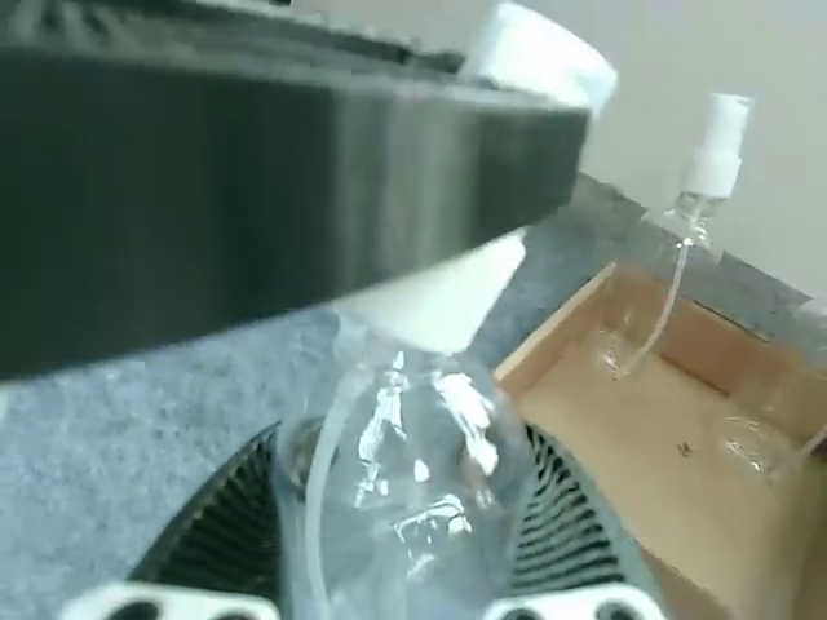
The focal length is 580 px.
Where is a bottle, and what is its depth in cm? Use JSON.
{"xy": [667, 251], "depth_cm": 27.8}
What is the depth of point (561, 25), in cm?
47.3
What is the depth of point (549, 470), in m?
0.099
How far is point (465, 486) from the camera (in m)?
0.093
